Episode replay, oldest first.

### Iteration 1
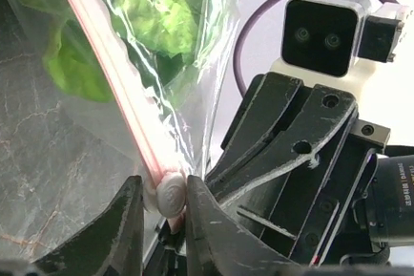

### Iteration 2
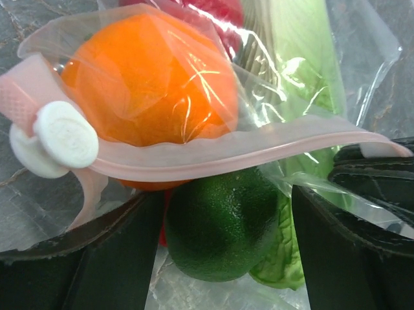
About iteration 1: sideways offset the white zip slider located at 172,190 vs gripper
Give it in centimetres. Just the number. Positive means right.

0.3

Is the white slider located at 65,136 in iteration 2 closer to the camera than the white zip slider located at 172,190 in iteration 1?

Yes

